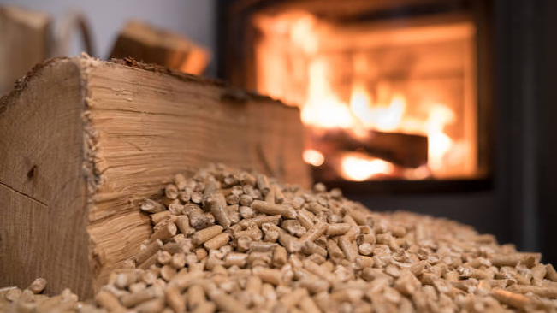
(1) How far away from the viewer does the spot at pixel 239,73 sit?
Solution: 1.32 meters.
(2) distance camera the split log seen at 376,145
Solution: 1.23 meters.
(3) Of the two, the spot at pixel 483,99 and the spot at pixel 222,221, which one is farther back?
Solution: The spot at pixel 483,99.
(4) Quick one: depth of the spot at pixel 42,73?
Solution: 0.77 meters.
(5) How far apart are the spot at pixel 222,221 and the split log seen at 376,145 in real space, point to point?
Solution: 0.50 meters.
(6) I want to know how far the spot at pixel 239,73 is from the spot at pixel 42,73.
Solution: 0.58 meters.
